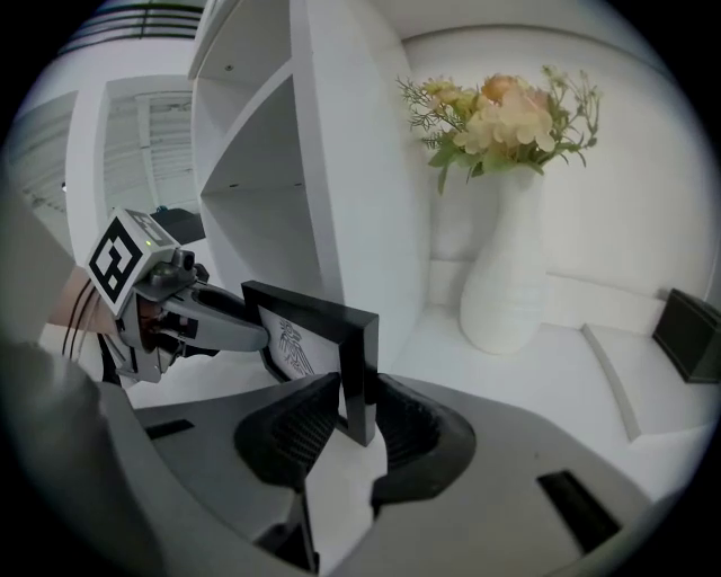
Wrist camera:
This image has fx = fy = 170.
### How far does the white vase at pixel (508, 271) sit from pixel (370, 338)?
About 6.1 inches apart.

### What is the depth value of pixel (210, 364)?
It's about 7.7 inches away.

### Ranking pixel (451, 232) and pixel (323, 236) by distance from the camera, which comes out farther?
Farther: pixel (451, 232)

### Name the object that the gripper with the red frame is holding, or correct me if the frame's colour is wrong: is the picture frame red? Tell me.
No, the picture frame is black.

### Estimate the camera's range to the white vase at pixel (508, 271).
Depth: 5.3 inches.

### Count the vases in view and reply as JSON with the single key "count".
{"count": 1}

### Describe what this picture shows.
Two grippers, one with a black-and-white marker cube on it, hold a black-framed picture near white shelving and a bunch of flowers.

